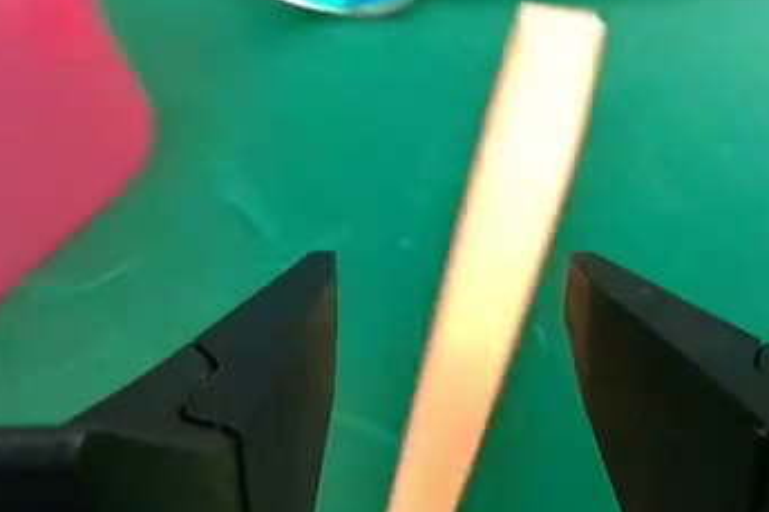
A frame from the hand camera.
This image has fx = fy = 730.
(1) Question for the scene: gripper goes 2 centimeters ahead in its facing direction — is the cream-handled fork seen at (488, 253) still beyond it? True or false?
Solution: True
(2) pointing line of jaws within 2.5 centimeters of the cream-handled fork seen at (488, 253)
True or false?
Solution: True
